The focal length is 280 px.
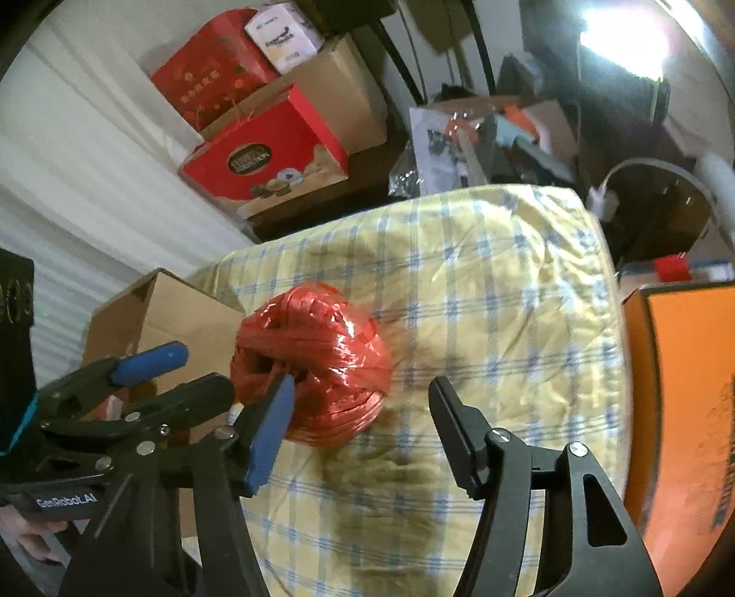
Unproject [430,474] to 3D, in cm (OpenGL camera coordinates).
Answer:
(4.5, -10.9, -15.4)

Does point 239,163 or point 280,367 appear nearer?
point 280,367

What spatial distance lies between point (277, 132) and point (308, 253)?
0.34 m

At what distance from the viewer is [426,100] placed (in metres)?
0.62

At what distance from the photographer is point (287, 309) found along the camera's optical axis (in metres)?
0.15

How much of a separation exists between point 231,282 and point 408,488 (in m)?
0.29

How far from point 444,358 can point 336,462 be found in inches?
4.24

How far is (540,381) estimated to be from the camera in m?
0.15

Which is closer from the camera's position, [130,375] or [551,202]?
[130,375]

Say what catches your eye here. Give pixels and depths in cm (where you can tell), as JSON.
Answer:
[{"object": "ball", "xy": [317, 363], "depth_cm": 12.9}, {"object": "orange box", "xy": [679, 404]}]

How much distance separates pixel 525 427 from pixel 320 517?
0.522 ft

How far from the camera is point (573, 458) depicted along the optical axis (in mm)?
54

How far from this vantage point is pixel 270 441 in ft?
0.27

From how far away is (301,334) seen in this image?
0.14 m

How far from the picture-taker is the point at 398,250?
0.23 meters

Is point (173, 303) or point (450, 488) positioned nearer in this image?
point (450, 488)

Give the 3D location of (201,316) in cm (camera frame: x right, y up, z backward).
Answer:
(-14.4, -1.0, -22.9)

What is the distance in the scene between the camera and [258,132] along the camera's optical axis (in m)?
0.44
